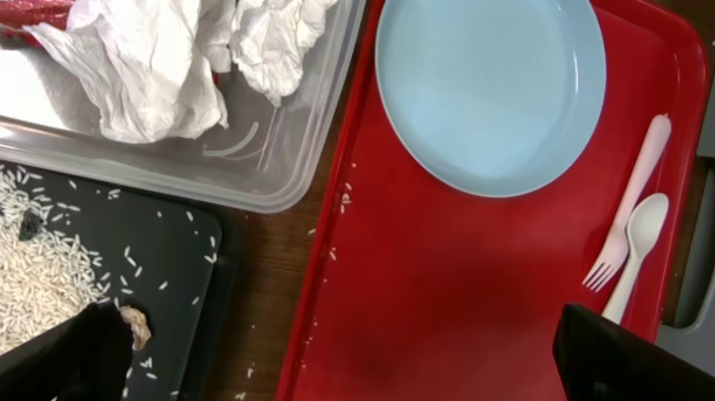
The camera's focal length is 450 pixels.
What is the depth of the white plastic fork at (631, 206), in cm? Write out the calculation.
Physical size ≈ 15.5 cm
Edges: (595, 291), (668, 120)
Apparent size = √((668 − 595)² + (291 − 120)²) = 186 px
Depth = focal length × physical size ÷ apparent size = 450 × 15.5 ÷ 186 = 37.5 cm
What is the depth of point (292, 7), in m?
0.223
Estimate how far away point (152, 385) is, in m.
0.267
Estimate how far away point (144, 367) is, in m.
0.265
